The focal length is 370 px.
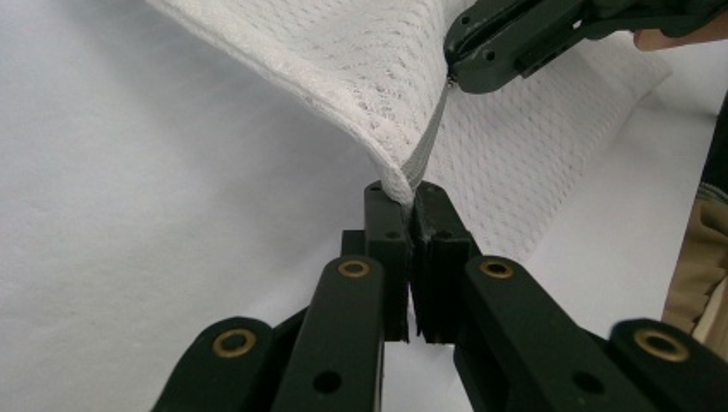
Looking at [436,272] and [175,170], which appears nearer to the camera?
[436,272]

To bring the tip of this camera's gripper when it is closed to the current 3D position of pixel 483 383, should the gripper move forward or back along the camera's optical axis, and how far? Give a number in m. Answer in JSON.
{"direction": "back", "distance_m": 0.043}

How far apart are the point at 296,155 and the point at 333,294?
75mm

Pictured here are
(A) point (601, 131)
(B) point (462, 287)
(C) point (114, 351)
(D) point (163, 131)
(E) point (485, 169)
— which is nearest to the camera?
(B) point (462, 287)

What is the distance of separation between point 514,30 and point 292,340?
0.364 ft

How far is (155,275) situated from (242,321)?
5.5cm

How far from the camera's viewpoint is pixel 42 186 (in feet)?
0.32

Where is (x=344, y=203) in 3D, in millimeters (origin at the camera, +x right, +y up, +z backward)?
(-7, 1, -132)

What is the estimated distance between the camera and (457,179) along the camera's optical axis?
0.16 meters

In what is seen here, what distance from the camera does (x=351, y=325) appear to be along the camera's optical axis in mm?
58

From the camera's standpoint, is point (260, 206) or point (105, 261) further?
point (260, 206)

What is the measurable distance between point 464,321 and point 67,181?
10.8 cm

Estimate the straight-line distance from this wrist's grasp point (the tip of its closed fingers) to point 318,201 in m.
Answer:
0.03

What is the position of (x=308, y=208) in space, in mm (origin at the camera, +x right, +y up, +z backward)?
(-19, -1, -127)

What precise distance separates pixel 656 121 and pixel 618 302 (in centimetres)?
13.8

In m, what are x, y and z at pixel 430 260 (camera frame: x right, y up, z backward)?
(0.014, -0.011, -0.078)

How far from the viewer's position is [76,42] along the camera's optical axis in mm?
111

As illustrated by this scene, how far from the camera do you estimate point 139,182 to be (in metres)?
0.11

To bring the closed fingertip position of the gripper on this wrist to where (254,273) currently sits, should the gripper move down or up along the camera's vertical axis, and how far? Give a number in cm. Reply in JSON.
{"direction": "down", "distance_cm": 1.9}

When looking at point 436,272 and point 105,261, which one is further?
point 105,261

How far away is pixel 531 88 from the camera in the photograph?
19.3cm

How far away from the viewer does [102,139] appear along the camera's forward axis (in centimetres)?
10.6

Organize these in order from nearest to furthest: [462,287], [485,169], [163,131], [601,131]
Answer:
[462,287] → [163,131] → [485,169] → [601,131]

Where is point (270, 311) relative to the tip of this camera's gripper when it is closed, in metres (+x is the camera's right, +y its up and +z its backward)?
(-0.038, -0.030, -0.001)

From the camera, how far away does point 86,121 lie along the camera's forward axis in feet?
0.35

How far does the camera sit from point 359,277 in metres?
0.07

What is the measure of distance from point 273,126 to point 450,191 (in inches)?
2.88
